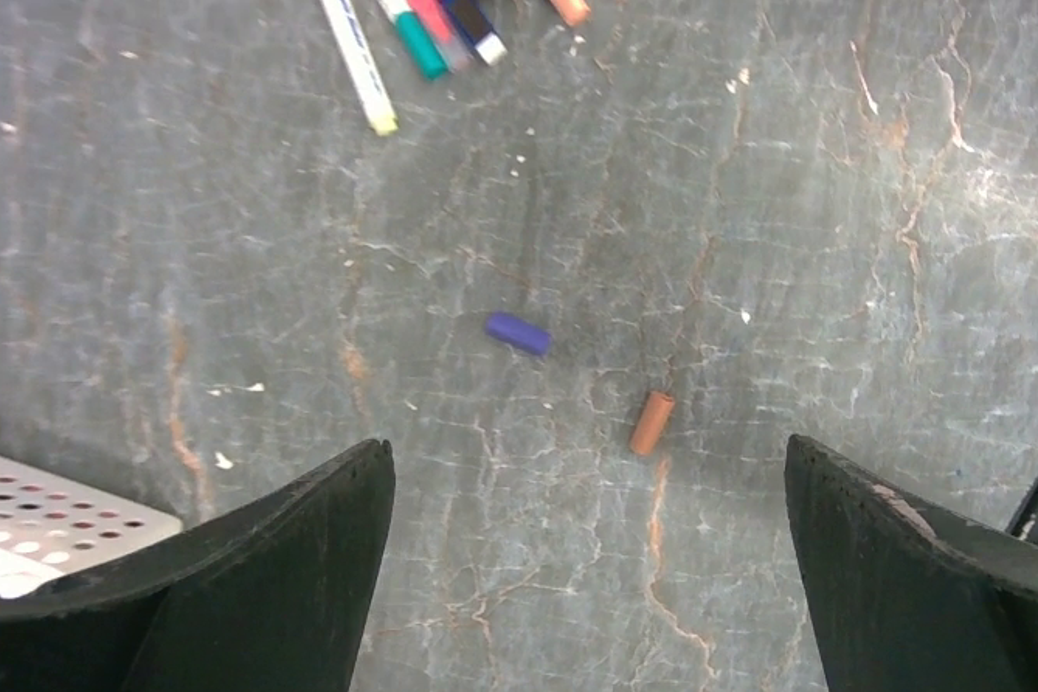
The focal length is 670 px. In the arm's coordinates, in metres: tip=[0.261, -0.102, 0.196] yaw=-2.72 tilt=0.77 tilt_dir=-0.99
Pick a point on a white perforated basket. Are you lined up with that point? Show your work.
White perforated basket: at (25, 528)
Spot straight below the gripper: (644, 358)
Error right in the picture: about -0.289 m
Error up in the picture: about -0.078 m
Picture right, in the arm's axes = (cos(yaw), sin(yaw)) = (cos(-2.72), sin(-2.72)) = (-0.912, -0.409)
Picture up, in the arm's axes = (-sin(yaw), cos(yaw)) = (0.409, -0.912)
Move = error right * picture right + error up * picture up = -0.289 * (-0.912, -0.409) + (-0.078) * (0.409, -0.912) = (0.232, 0.189) m
Goal = tip + move = (0.261, -0.102) + (0.232, 0.189) = (0.493, 0.087) m
Length of the move = sqrt(0.232^2 + 0.189^2) = 0.299 m
Lined up (within 0.02 m)? 0.299 >= 0.02, so no
